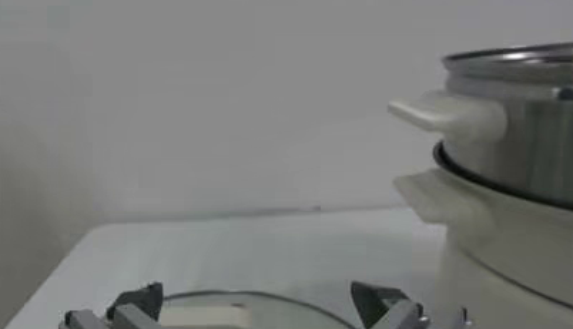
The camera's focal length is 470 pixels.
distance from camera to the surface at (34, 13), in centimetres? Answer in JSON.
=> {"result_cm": 58.8}
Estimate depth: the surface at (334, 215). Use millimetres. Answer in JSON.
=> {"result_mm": 663}
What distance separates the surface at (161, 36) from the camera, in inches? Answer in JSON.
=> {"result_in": 23.9}
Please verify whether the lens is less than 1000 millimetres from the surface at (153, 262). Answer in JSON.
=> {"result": true}
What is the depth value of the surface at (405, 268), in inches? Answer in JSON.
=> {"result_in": 20.1}
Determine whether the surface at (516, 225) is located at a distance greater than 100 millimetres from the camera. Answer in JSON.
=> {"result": true}
